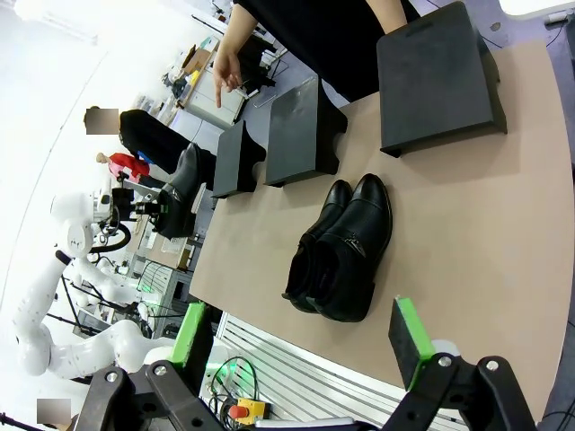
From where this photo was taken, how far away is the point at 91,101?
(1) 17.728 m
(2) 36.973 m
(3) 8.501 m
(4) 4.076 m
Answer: 4
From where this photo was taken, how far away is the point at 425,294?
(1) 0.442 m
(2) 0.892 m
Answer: 1
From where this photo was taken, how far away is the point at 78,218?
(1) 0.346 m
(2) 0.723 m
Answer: 2
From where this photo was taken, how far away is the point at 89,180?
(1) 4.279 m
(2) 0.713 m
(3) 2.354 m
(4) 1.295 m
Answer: 1
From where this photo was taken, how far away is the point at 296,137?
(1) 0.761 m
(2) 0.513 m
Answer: 1
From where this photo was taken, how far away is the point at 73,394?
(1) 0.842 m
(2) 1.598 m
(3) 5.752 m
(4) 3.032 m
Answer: 4
